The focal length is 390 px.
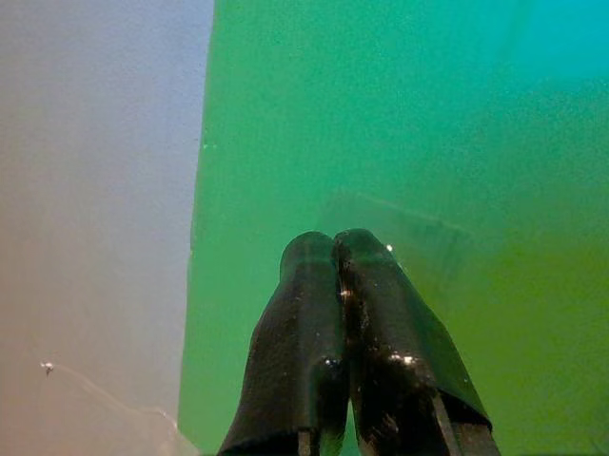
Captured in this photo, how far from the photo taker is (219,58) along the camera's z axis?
0.478ft

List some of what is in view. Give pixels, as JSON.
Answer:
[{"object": "faint clear rectangular plate", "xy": [395, 238]}]

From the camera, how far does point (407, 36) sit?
10.9 cm

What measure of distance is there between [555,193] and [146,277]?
0.173 meters

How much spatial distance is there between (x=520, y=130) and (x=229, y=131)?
0.101m

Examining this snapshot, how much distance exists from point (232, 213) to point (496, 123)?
0.335 feet

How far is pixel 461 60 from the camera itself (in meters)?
0.103

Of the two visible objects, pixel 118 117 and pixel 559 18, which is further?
pixel 118 117

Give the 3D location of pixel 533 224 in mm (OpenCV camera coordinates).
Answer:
(61, 0, 102)

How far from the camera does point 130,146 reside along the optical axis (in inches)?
7.03

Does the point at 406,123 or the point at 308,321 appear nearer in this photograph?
the point at 308,321

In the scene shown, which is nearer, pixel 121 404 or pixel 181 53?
pixel 181 53

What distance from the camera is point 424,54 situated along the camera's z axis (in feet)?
0.352

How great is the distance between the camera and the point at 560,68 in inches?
3.64

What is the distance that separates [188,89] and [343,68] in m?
0.062

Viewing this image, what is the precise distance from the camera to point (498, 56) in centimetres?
9.8

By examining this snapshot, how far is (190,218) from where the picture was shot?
0.161 metres

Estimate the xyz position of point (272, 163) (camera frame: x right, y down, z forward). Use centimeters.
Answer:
(-1.2, -2.2, 14.4)
